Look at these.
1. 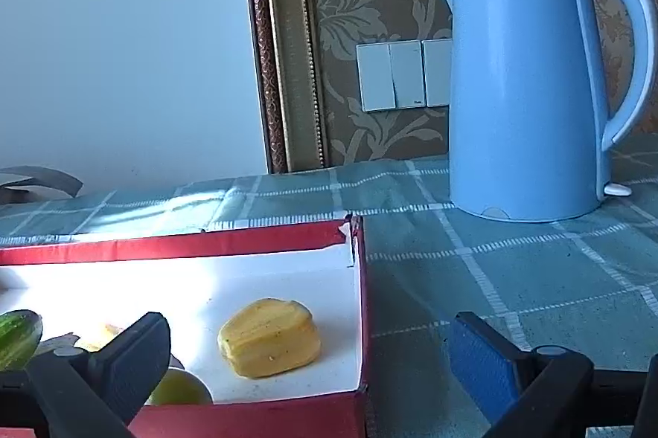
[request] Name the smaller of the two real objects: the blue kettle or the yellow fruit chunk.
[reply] yellow fruit chunk
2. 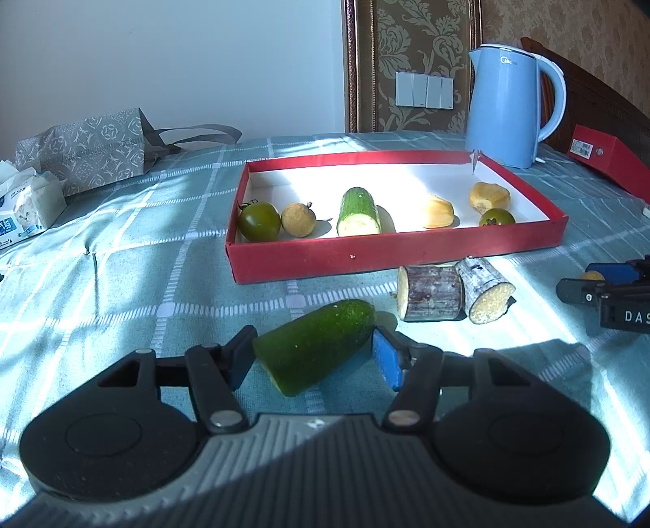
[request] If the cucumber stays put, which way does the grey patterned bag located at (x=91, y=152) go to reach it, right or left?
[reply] right
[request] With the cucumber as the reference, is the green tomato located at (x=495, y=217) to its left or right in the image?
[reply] right
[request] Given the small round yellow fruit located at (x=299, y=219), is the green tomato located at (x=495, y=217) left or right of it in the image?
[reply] right
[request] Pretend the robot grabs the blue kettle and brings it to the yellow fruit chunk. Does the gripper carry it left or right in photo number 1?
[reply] left
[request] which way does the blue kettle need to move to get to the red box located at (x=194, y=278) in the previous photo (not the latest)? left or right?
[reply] left
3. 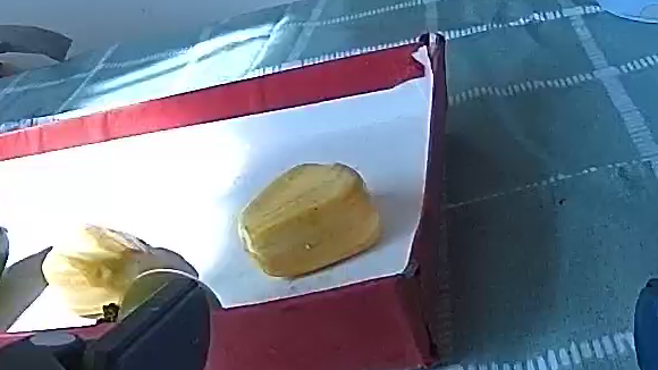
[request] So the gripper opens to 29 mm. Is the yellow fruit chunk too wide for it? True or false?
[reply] True
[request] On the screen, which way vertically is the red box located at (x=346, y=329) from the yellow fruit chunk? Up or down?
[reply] down
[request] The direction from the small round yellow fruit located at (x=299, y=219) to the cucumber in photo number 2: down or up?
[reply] down
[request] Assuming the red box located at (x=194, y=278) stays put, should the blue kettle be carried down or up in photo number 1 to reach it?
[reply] down
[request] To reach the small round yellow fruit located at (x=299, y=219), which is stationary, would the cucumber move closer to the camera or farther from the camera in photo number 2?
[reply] farther
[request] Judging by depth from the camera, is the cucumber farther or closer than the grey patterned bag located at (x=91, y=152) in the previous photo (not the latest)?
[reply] closer
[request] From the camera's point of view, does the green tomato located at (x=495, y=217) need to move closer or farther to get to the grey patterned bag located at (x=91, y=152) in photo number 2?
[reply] farther
